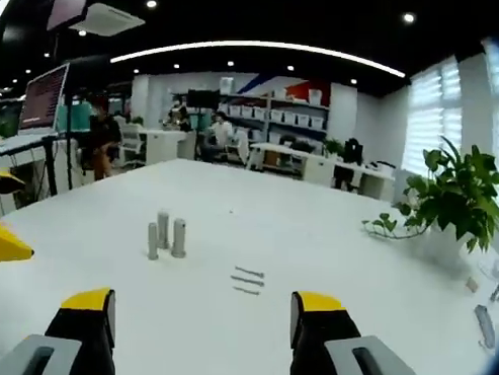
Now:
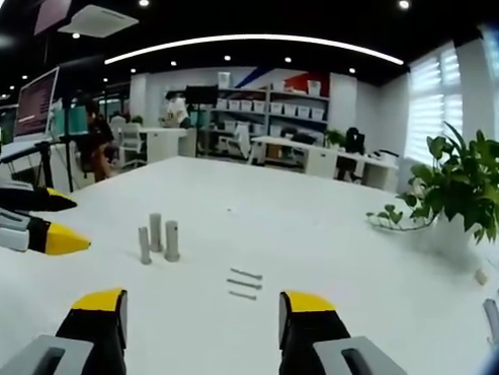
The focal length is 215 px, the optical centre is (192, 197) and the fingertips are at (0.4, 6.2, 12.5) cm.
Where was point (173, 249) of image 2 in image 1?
[180, 247]
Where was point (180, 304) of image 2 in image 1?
[188, 297]
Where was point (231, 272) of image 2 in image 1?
[235, 269]
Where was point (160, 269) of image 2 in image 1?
[167, 265]
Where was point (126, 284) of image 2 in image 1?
[128, 280]
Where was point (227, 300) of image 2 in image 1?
[232, 297]
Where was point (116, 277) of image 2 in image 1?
[123, 271]
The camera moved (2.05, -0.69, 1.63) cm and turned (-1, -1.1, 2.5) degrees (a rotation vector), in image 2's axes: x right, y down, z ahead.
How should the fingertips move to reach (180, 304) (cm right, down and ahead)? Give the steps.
Match in image 1: (188, 297)
Lens distortion: too large to triangulate
Depth ≈ 25.1 cm
Right of the camera ≈ -1.6 cm
Down from the camera ≈ 13.8 cm
From the fingertips = (right, down, depth) − fingertips = (-1.6, 13.8, 25.1) − (0.4, 6.2, 12.5) = (-2.0, 7.6, 12.6) cm
Would the fingertips close on that exact spot? no
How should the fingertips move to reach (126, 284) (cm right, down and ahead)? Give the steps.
Match in image 1: (128, 280)
Lens distortion: too large to triangulate
Depth ≈ 27.9 cm
Right of the camera ≈ -9.6 cm
Down from the camera ≈ 12.4 cm
From the fingertips = (right, down, depth) − fingertips = (-9.6, 12.4, 27.9) − (0.4, 6.2, 12.5) = (-10.0, 6.2, 15.4) cm
Would the fingertips close on that exact spot? no
